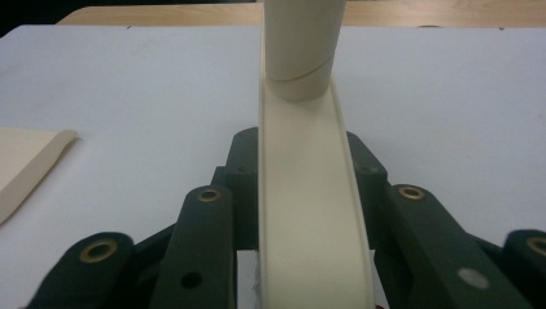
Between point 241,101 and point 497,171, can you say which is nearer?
point 497,171

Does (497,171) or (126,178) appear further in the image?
(126,178)

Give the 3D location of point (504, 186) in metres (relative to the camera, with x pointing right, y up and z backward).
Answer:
(0.127, -0.017, -0.152)

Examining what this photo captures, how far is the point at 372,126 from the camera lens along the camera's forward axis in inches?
7.60

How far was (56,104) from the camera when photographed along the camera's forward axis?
26.8 centimetres

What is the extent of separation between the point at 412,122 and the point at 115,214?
0.206 meters

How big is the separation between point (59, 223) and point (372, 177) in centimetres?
19.9

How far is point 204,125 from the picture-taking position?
21.9cm

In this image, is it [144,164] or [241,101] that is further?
[241,101]

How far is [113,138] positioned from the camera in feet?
0.740

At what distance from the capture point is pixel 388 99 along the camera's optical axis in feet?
0.680

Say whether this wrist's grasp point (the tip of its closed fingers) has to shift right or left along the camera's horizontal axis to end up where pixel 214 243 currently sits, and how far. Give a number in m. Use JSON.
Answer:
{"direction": "left", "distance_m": 0.021}

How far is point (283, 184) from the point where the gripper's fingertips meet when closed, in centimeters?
3.7

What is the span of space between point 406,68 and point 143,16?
36.5 cm

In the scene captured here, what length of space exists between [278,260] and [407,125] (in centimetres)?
16.0

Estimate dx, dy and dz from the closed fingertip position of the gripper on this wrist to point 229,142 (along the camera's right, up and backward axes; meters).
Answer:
(-0.040, 0.015, -0.091)

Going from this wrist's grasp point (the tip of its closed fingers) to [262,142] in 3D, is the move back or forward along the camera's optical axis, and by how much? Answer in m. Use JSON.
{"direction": "back", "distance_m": 0.027}

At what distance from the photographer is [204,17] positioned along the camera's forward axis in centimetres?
37.2

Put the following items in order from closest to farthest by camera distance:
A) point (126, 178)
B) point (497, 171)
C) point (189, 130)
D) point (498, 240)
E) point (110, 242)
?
point (110, 242)
point (498, 240)
point (497, 171)
point (126, 178)
point (189, 130)

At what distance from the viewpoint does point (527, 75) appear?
0.664 feet

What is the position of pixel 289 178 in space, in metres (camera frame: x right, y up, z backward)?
(0.005, -0.007, -0.077)

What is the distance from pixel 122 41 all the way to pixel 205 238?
354mm

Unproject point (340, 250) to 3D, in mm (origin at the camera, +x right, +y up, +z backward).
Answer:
(16, -23, -66)

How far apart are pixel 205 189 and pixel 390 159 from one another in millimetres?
134

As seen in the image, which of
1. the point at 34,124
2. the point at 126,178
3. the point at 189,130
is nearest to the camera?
the point at 126,178

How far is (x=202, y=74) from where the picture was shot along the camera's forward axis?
264 mm

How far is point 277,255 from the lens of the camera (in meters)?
0.066
